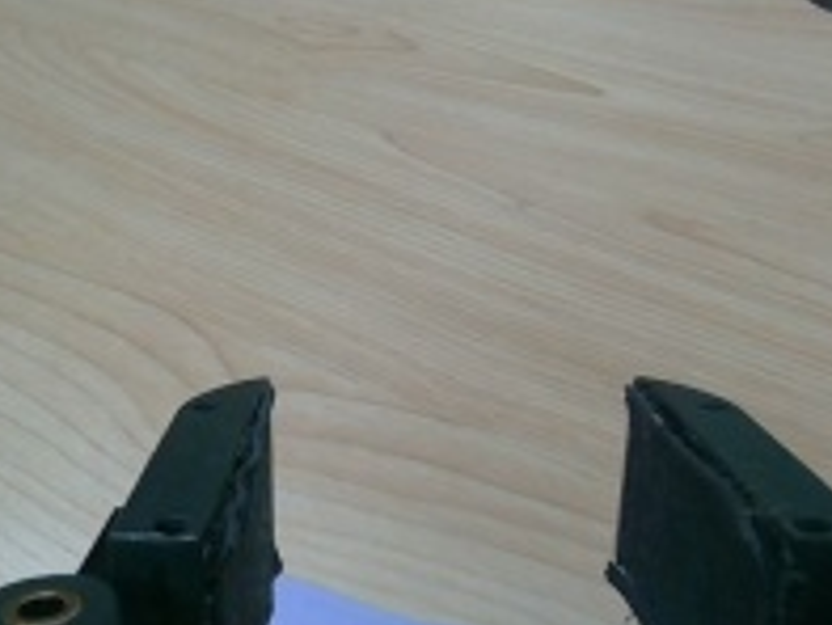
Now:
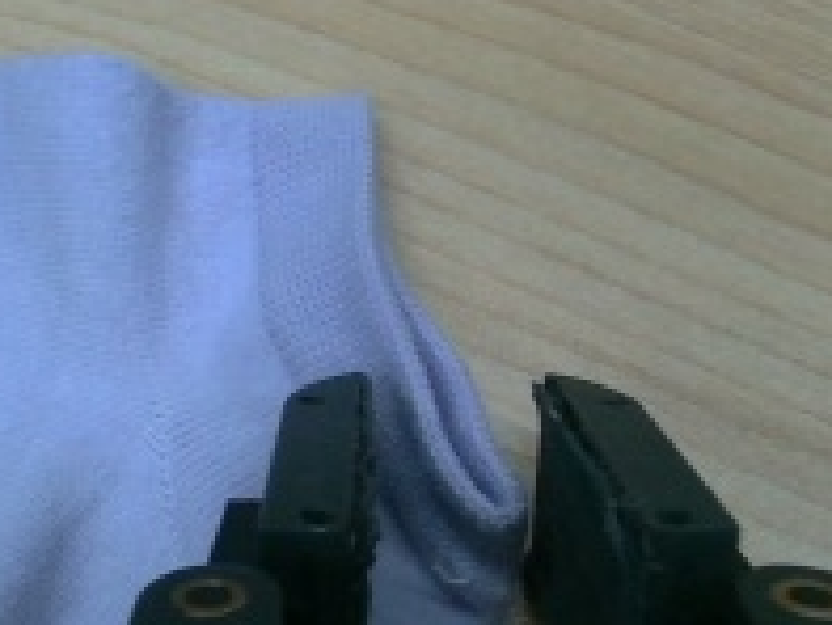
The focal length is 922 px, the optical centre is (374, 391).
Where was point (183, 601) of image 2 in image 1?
on the gripper
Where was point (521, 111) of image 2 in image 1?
out of view
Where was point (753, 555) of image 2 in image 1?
on the gripper
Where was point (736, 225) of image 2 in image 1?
out of view
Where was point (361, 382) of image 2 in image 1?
on the gripper
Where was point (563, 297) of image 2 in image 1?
out of view
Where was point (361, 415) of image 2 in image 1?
on the gripper
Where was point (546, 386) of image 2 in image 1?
on the gripper
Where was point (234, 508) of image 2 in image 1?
on the gripper
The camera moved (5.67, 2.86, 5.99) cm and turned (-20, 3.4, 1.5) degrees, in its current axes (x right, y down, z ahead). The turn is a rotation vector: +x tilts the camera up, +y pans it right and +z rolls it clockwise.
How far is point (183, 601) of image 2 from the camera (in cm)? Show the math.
Match in image 1: it moves with the camera, so can't triangulate
Depth ≈ 6.9 cm
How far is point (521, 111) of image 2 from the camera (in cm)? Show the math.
Match in image 1: out of view, so can't triangulate
Depth ≈ 13.0 cm
